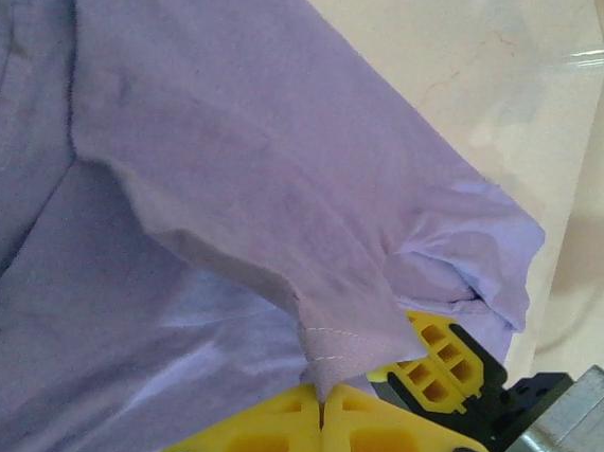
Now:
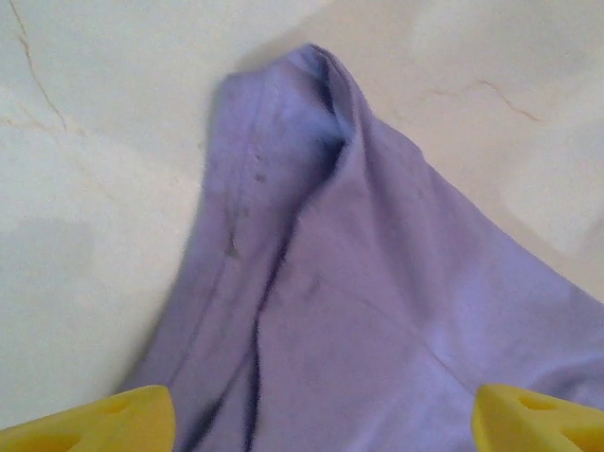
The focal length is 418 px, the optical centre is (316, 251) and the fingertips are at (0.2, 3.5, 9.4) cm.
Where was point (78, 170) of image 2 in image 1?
out of view
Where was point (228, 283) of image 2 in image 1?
[18, 86]
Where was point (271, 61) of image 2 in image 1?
out of view
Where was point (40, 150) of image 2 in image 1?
out of view
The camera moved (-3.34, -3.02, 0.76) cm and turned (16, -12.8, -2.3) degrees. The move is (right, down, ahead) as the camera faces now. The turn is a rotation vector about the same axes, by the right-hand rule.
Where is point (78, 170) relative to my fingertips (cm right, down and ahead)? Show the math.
Match in image 1: out of view, so can't triangulate
Depth ≈ 14.6 cm
Right of the camera = (x - centre x) · depth / focal length = (78 - 316) · 14.6 / 418 = -8.3 cm
Down from the camera = (y - centre y) · depth / focal length = (170 - 251) · 14.6 / 418 = -2.8 cm
Offset = (right, down, depth) - fingertips = (-8.3, -2.8, 14.6) - (0.2, 3.5, 9.4) = (-8.5, -6.3, 5.2) cm
Between the fingers? no
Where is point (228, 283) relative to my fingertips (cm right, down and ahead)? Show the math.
Match in image 1: (18, 86)
Lens distortion: small
Without the rotation = (18, 86) rotated by (-16, 12.8, 2.3) degrees = (158, 214)
Shift in x = 158 - 228 = -70 px
Pixels from centre = 158 - 316 = -158 px
Depth = (focal length · move right - pixels from centre · move ahead) / shift = (418 · (-3.34) - (-158) · 0.76) / (-70) = (-1396.12 - (-120.08)) / (-70) = -1276.04 / (-70) = 18.2 cm
Right of the camera = (x - centre x) · depth / focal length = (228 - 316) · 18.2 / 418 = -3.8 cm
Down from the camera = (y - centre y) · depth / focal length = (283 - 251) · 18.2 / 418 = 1.4 cm
Offset = (right, down, depth) - fingertips = (-3.8, 1.4, 18.2) - (0.2, 3.5, 9.4) = (-4.0, -2.1, 8.8) cm
Between the fingers? no
